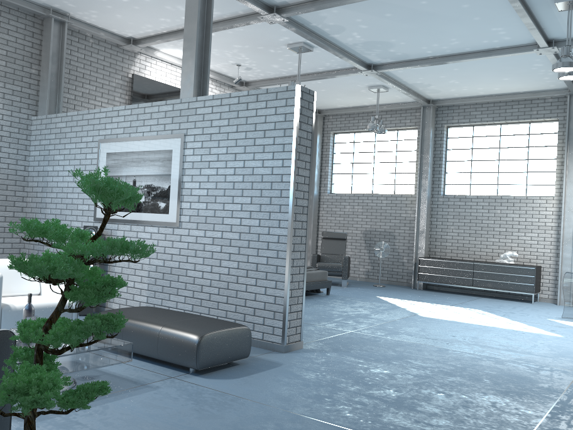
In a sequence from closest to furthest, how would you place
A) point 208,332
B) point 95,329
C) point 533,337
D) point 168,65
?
point 95,329 → point 208,332 → point 533,337 → point 168,65

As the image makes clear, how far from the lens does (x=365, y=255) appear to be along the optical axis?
12808 millimetres

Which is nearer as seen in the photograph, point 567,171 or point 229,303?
point 229,303

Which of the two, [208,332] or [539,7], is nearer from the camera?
[208,332]

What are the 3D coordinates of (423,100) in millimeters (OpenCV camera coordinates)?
(2811, -2346, 11510)

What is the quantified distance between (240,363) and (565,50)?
502cm

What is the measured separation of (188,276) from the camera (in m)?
5.90

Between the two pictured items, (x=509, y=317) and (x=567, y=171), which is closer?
(x=509, y=317)

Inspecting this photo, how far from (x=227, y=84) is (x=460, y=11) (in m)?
5.28

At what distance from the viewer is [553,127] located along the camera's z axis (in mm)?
10857

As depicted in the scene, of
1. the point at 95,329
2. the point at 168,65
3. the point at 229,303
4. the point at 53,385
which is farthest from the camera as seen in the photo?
the point at 168,65

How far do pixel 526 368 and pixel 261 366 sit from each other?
8.05 feet

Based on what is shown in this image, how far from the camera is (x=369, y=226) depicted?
12.8 meters

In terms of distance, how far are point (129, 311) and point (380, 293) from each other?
21.3ft

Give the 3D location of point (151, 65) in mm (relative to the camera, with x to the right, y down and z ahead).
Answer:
(-2304, -2560, 9513)

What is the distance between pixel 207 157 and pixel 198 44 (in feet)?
4.44

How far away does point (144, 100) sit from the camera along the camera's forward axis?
9.22 m

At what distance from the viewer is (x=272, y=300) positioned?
5.26 metres

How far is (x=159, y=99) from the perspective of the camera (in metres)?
9.49

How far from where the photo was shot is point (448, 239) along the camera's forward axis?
11.7 metres

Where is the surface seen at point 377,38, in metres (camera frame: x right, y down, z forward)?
(1.33, -2.59, 8.20)

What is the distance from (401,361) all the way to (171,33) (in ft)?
19.5

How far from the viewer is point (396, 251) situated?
40.6 ft
